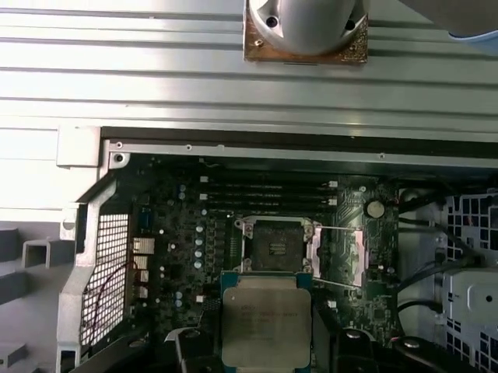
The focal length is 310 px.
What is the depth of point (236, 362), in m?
0.147
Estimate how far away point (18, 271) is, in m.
0.371
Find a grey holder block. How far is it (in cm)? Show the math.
Pixel: (54, 252)
Edges: (48, 240), (48, 268)
Apparent size = 268 - 240 = 28 px
Real size ≈ 3.1 cm
Depth = focal length * real size / apparent size = 310 * 3.1 / 28 = 34.3 cm
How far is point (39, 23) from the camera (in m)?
0.402
